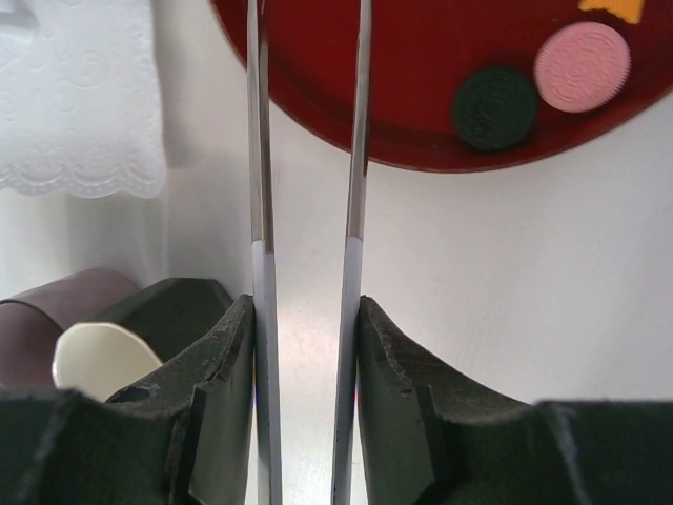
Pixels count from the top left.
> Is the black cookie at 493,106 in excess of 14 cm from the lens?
Yes.
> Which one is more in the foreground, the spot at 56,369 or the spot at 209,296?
spot at 56,369
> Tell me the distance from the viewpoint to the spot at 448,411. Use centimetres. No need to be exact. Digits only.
6
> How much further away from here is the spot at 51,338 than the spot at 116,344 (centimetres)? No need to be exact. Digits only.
10
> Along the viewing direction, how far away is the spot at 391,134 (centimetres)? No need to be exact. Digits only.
28
